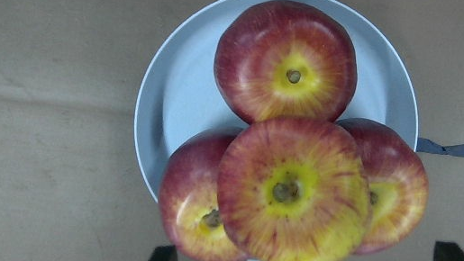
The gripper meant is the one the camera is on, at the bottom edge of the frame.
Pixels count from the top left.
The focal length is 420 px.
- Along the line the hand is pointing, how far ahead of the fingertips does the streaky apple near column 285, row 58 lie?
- 5.6 centimeters
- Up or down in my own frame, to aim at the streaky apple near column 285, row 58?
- Up
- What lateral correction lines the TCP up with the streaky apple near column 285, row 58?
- Left 0.6 centimeters
